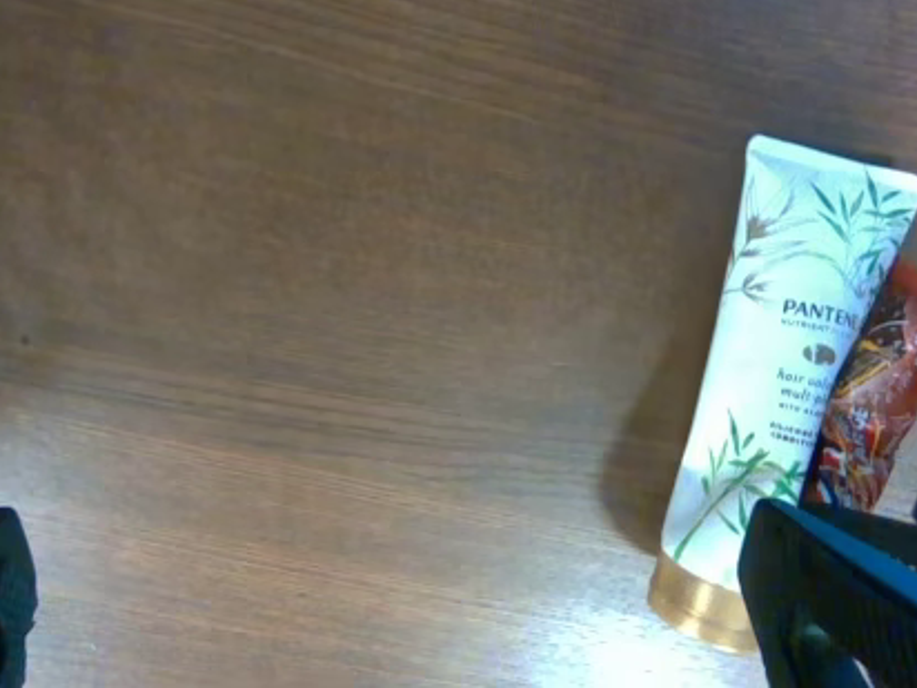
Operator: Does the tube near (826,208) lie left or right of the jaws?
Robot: Right.
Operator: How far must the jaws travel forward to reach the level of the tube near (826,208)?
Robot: About 211 mm.
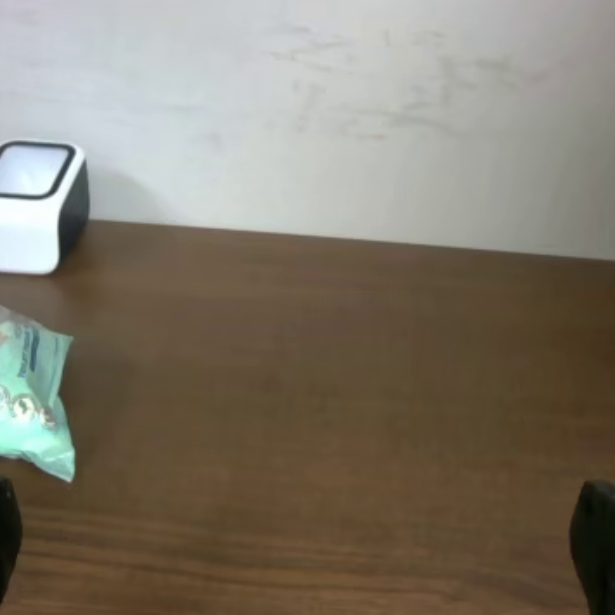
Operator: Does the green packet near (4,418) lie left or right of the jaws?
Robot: Left.
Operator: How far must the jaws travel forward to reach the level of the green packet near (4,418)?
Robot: About 172 mm.
